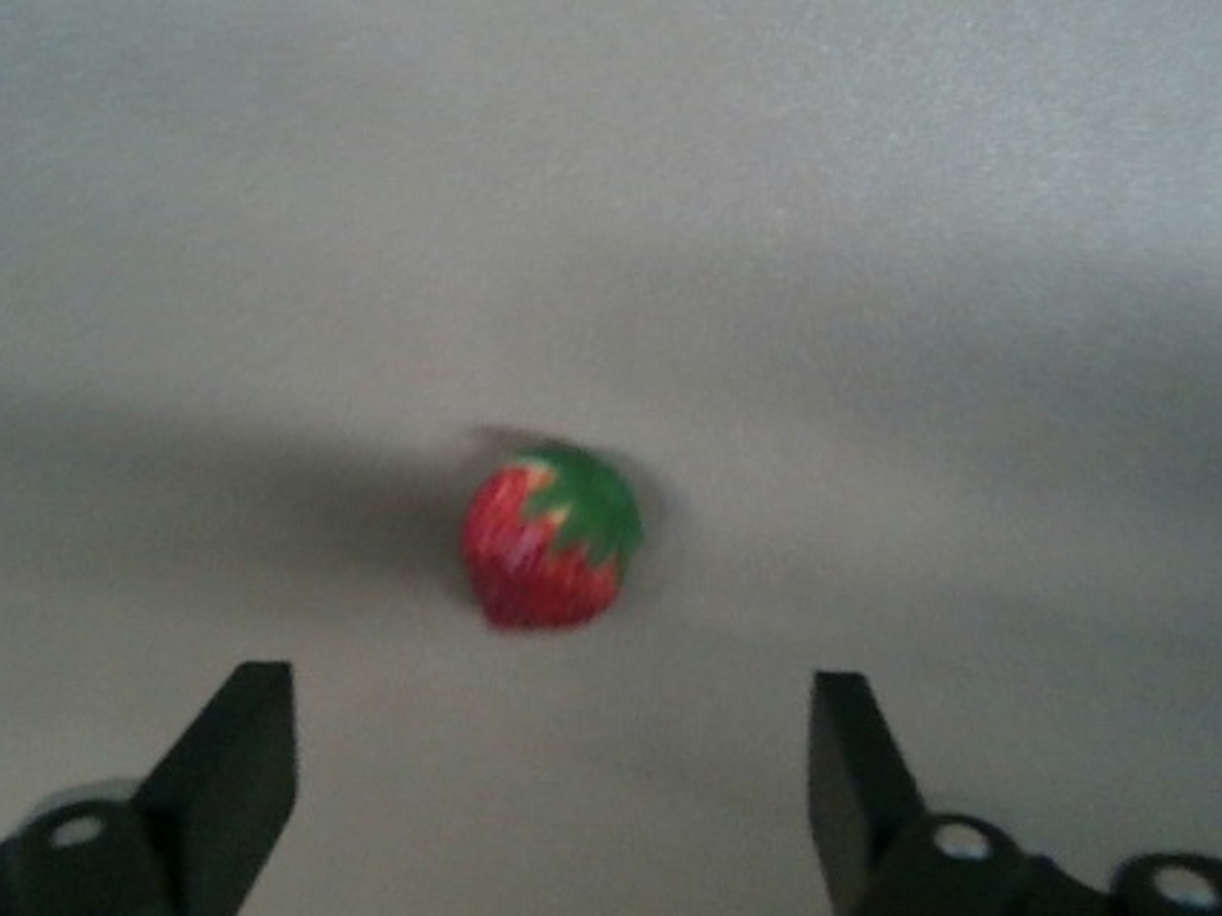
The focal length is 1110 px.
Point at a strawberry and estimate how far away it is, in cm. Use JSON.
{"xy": [550, 533], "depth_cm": 18.7}
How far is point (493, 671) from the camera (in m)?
0.214
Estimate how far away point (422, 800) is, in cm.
21.8
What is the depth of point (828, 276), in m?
0.203
